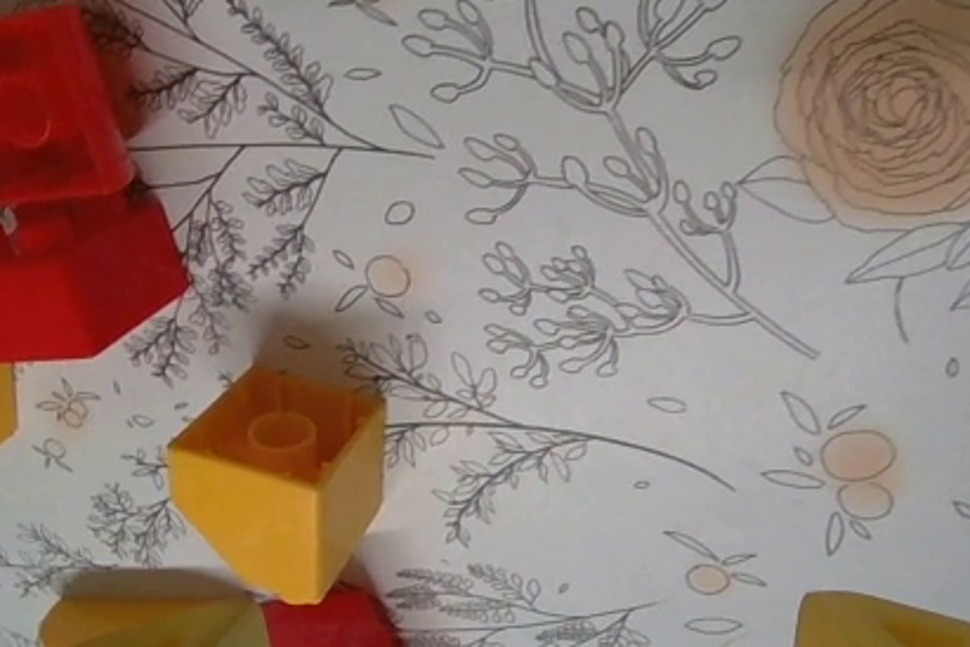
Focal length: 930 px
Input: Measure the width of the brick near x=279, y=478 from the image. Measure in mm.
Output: 44 millimetres
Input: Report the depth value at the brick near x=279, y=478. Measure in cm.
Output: 17 centimetres
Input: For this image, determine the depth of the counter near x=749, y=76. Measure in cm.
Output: 15 centimetres
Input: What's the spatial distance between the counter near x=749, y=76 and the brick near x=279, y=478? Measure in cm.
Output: 11 centimetres
